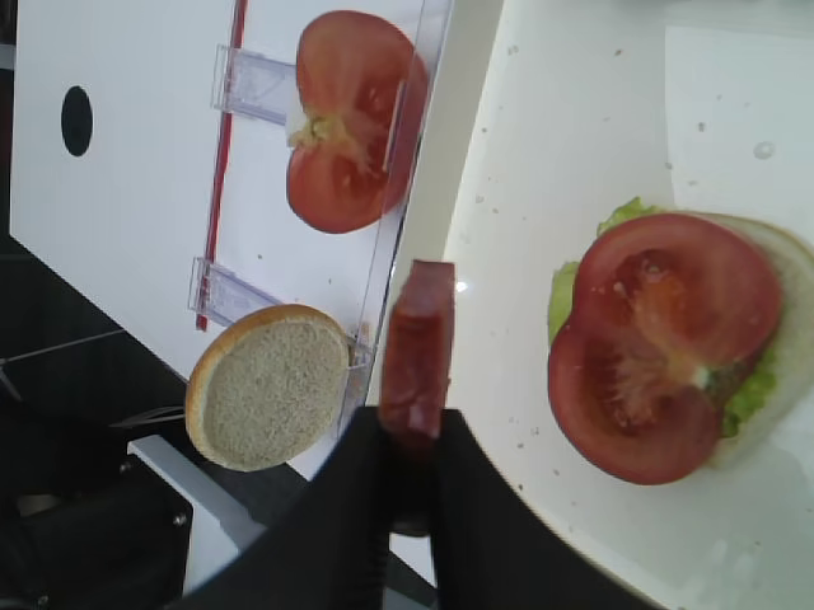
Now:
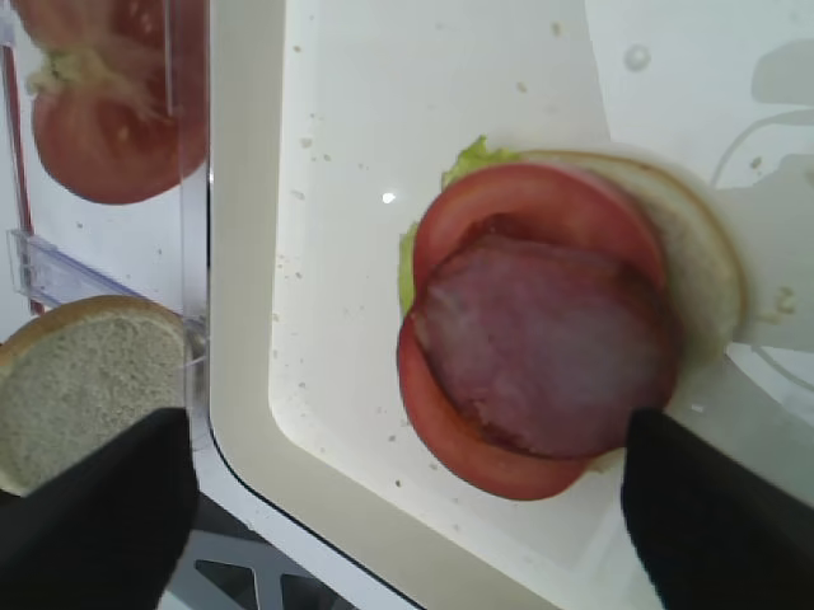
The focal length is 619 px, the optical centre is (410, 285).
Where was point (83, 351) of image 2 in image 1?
[278, 345]
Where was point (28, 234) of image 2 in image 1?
[210, 262]
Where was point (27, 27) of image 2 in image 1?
[303, 99]
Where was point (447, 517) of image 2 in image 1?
[563, 520]
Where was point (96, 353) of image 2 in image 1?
[285, 349]
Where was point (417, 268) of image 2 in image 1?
[578, 290]
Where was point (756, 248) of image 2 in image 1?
out of view
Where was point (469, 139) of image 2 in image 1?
[624, 199]
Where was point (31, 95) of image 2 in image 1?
[291, 147]
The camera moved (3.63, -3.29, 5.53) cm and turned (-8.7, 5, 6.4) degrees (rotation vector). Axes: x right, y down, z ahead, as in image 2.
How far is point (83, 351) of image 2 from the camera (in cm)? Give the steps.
Match in image 1: (278, 345)
Lens distortion: small
Without the rotation = (278, 345) rotated by (8.7, -5, -6.4) degrees = (224, 269)
Shift in x = 224 − 83 = 141 px
Pixels from centre = 224 − 410 = -186 px
Depth = (focal length × move right − pixels from centre × move ahead) ÷ shift = (619 × 3.63 − (-186) × 5.53) ÷ 141 = (2246.97 − (-1028.58)) ÷ 141 = 3275.55 ÷ 141 = 23.2 cm
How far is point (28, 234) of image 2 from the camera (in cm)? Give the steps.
Match in image 1: (210, 262)
Lens distortion: small
Without the rotation = (210, 262) rotated by (8.7, -5, -6.4) degrees = (138, 191)
Shift in x = 138 − 28 = 110 px
Pixels from centre = 138 − 410 = -272 px
Depth = (focal length × move right − pixels from centre × move ahead) ÷ shift = (619 × 3.63 − (-272) × 5.53) ÷ 110 = (2246.97 − (-1504.16)) ÷ 110 = 3751.13 ÷ 110 = 34.1 cm
